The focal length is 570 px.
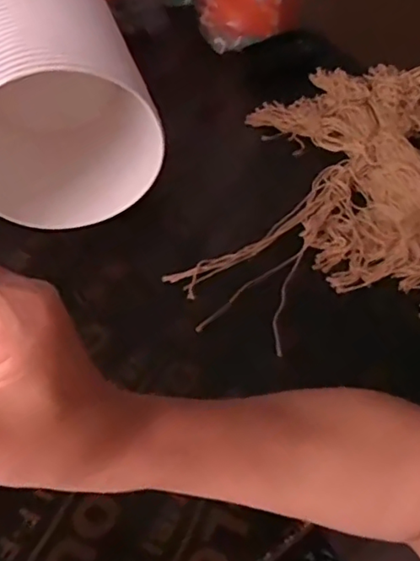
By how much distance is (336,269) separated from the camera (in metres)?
0.523

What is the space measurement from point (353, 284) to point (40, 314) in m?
0.340

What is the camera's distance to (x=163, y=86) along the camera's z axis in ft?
2.586

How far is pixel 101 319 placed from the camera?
507 millimetres

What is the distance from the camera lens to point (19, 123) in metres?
0.586

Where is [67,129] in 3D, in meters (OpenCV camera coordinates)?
(-0.140, -0.154, 0.593)

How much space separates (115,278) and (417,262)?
0.910ft

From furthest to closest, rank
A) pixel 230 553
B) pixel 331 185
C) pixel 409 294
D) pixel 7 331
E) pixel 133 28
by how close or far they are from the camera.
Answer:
pixel 133 28, pixel 331 185, pixel 409 294, pixel 230 553, pixel 7 331

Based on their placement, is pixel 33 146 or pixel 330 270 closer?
pixel 330 270

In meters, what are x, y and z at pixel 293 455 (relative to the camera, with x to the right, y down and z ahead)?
(0.044, 0.089, 0.294)

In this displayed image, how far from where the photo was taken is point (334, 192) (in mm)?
564

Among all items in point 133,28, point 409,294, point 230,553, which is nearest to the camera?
point 230,553

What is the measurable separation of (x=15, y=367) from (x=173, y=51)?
65.8 cm

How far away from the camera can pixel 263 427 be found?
29.1 centimetres

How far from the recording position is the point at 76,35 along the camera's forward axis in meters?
0.527

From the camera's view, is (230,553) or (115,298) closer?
(230,553)

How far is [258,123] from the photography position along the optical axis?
657mm

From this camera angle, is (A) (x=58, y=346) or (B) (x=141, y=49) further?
(B) (x=141, y=49)

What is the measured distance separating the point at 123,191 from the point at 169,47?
30.6 centimetres

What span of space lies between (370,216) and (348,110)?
16.4 cm

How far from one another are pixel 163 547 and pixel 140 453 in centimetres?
15.4

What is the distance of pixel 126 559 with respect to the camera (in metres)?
0.384

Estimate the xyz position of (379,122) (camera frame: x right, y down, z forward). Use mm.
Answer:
(195, -182, 624)
